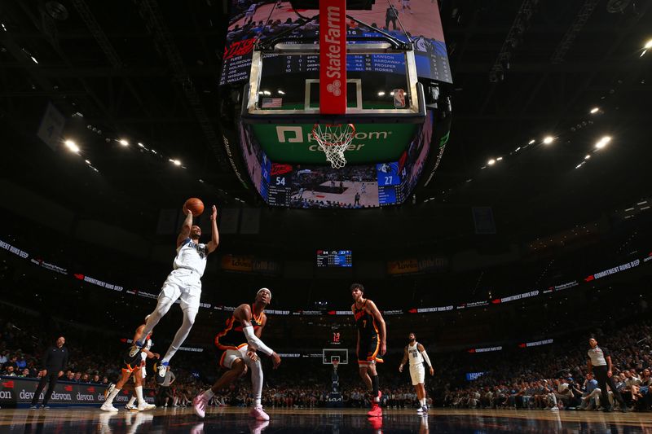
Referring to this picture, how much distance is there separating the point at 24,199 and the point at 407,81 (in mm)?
22890

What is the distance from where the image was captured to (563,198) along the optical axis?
25422mm

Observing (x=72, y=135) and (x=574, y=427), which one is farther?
(x=72, y=135)

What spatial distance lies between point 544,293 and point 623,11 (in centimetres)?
1933

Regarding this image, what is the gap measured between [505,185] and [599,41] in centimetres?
1078

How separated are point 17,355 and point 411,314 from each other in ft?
77.0

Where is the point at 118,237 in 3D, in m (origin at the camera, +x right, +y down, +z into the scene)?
(-13.44, 1.32, 26.45)

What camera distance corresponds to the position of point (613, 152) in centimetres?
2031

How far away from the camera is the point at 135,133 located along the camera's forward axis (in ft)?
51.3

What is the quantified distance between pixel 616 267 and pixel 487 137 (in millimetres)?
12856

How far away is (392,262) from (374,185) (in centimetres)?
2069

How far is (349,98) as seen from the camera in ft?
25.0

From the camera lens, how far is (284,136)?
1085 cm

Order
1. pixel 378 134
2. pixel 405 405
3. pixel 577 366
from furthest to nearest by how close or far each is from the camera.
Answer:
pixel 405 405
pixel 577 366
pixel 378 134

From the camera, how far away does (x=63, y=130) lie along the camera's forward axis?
14680 mm

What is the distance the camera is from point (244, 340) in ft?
16.8

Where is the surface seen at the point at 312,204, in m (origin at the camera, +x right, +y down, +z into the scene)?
(-0.39, -0.36, 11.90)

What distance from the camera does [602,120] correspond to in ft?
48.0

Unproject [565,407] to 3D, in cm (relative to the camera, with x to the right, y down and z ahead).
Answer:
(837, 668, 1429)

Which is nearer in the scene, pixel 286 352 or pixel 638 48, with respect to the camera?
pixel 638 48

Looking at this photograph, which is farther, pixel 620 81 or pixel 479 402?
pixel 479 402

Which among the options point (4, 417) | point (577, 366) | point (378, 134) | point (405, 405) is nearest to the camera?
point (4, 417)

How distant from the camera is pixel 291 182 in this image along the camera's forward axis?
11953 millimetres
